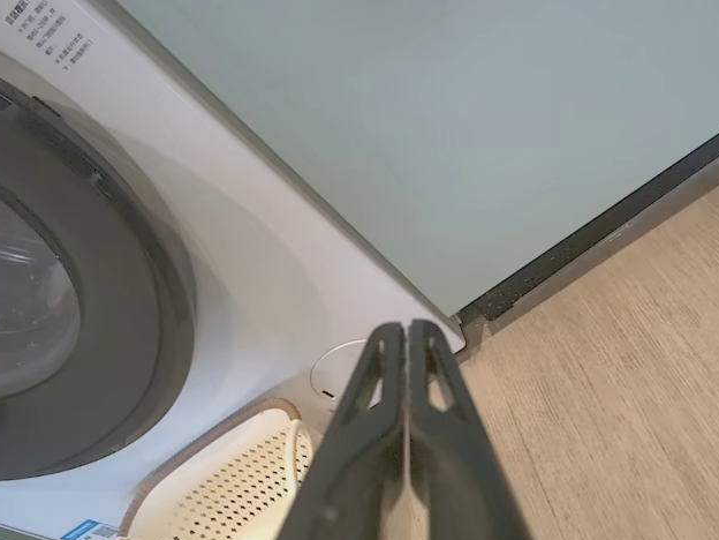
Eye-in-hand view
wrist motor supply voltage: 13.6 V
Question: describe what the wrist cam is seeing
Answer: A tilted view of a white front-loading washer with a dark round door, next to a pale green panel, with a cream perforated basket and a wood-look floor below.

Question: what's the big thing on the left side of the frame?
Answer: a front-loading washing machine

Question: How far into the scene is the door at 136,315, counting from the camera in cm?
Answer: About 49 cm.

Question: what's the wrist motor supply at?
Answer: 13.6 V

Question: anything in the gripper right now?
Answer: no, nothing held; jaws look closed

